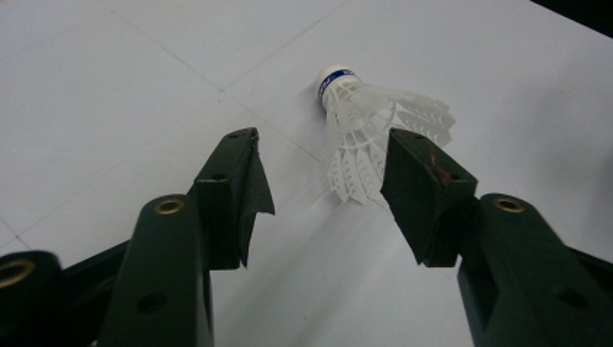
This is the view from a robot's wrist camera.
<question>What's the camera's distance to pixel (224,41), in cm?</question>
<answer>21.0</answer>
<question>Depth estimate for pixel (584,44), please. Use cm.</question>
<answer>26.9</answer>
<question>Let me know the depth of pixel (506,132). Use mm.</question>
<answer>205</answer>
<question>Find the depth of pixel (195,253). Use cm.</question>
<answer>6.1</answer>
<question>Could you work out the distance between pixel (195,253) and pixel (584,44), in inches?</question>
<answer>14.1</answer>
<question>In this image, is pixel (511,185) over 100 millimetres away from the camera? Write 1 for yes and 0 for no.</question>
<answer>1</answer>
